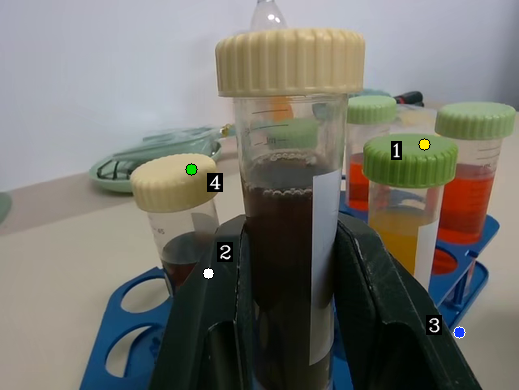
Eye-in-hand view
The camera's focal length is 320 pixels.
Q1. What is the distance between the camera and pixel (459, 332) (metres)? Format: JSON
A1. {"result_m": 0.182}

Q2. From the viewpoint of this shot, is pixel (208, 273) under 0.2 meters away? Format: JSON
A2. {"result": true}

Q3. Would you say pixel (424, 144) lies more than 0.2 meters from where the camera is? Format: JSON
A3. {"result": false}

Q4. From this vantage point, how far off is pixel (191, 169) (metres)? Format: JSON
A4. {"result_m": 0.132}

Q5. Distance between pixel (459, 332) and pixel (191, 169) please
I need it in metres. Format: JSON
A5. {"result_m": 0.177}

